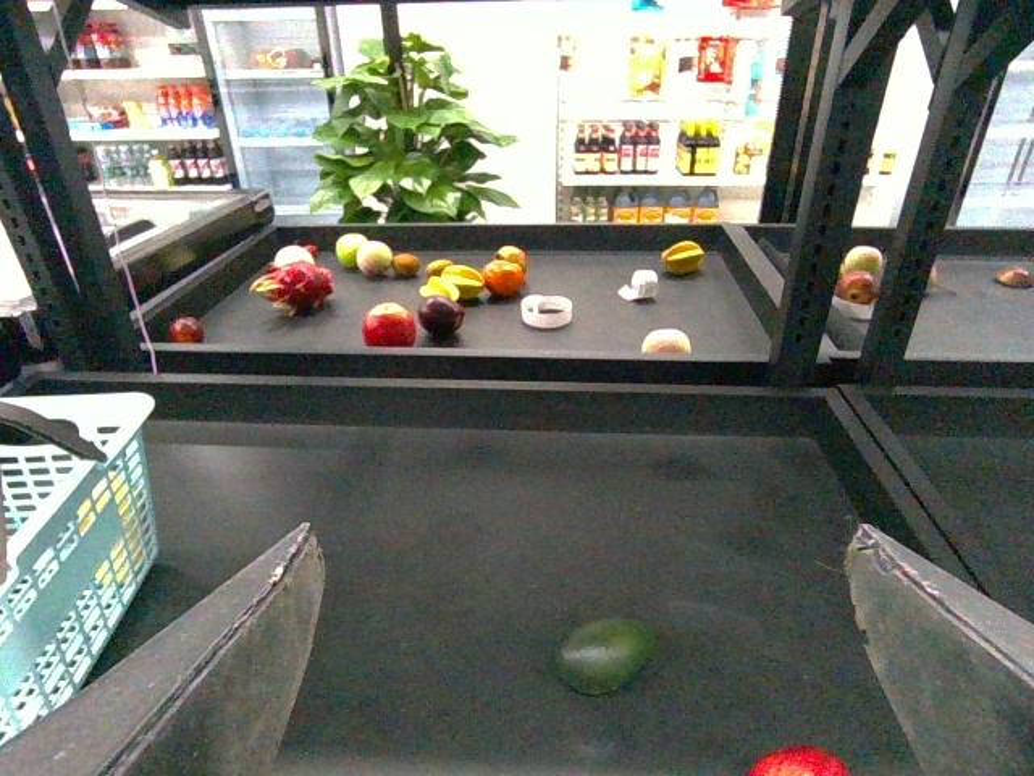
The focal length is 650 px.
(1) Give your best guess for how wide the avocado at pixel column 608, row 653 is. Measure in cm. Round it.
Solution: 6 centimeters wide.
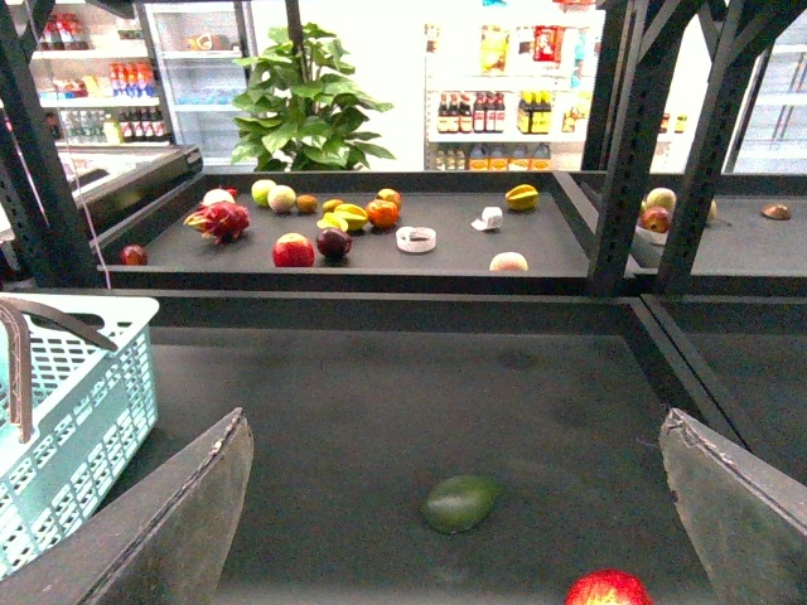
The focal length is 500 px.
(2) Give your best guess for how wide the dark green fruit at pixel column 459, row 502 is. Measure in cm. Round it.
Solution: 6 centimeters wide.
